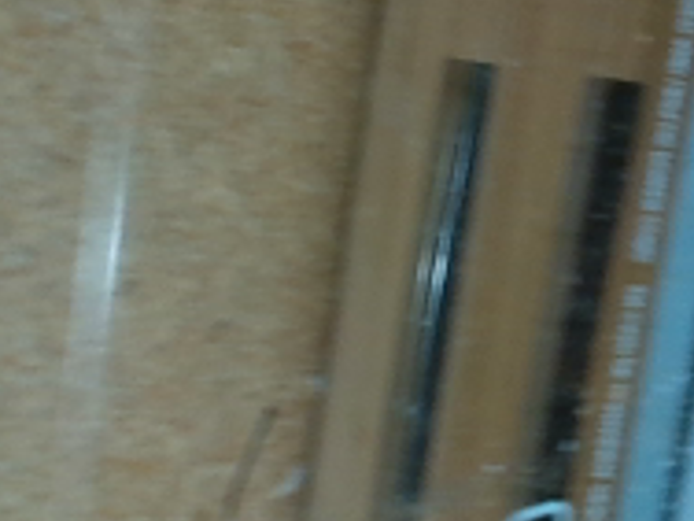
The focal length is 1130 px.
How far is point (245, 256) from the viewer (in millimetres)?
176

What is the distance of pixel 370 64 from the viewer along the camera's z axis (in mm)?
187

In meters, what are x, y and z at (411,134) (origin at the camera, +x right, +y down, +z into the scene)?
(0.011, -0.020, 0.183)

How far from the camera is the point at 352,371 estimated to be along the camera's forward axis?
19.4cm

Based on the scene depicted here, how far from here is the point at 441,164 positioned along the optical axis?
0.18 metres

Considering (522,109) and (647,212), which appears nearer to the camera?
(647,212)

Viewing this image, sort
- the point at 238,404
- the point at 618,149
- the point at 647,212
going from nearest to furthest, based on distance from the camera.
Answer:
the point at 647,212, the point at 618,149, the point at 238,404

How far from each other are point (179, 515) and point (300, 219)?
1.97 inches

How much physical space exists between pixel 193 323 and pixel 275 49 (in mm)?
43

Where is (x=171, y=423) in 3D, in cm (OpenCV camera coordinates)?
(-2.7, 2.5, 17.2)

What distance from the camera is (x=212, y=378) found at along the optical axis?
177 mm

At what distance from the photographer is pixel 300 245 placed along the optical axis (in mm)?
185

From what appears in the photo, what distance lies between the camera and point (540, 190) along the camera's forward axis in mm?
168

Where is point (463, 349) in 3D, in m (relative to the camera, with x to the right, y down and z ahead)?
(0.018, 0.014, 0.177)

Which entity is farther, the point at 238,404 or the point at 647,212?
the point at 238,404

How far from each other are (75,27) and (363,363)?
7.9 cm

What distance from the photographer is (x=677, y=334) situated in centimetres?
14.4

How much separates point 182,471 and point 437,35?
79mm

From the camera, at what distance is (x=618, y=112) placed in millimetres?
160

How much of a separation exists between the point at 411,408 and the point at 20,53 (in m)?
0.09

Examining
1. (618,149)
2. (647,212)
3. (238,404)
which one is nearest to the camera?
(647,212)

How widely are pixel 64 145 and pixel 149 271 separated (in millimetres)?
25

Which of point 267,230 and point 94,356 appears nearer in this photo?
point 94,356
